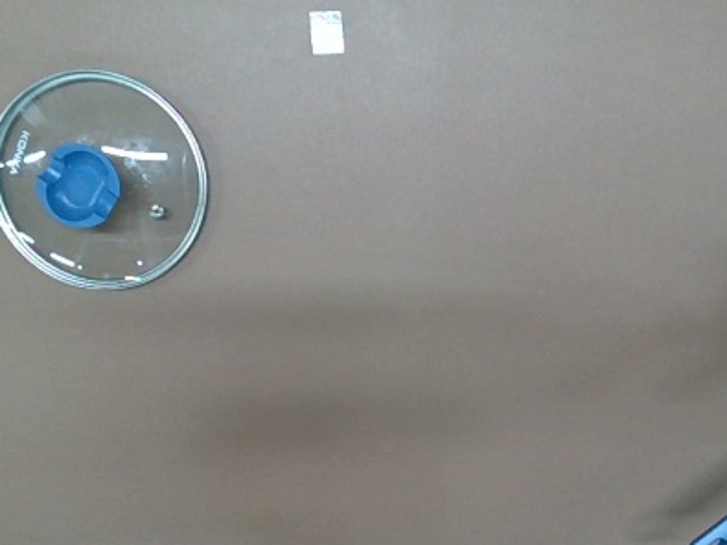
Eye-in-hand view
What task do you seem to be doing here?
It's not certain, but I may be about to pick up or move the glass lid.
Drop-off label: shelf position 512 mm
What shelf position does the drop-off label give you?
The label gives a shelf position of 512 mm.
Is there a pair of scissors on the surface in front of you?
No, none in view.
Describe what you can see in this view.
A clear glass lid with a metal rim and a blue knob lies on a plain brownish surface at the left. A small white tag sits near the top edge, and a bit of something blue shows in the bottom right corner. The rest of the surface is empty, with some soft shadows across it.
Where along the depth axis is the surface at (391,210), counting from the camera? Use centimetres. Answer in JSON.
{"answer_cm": 59.1}
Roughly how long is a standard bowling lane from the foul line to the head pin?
About 18 metres (60 feet)
